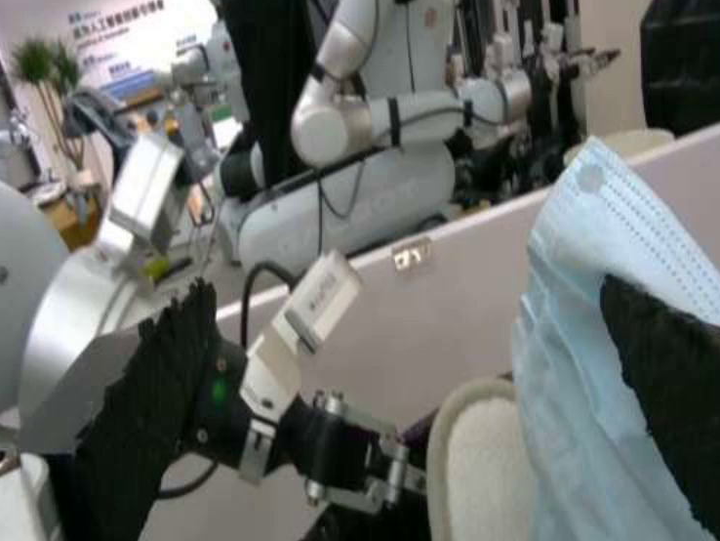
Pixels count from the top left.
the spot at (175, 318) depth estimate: 110mm.
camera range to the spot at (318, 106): 867mm.
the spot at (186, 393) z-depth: 113mm.
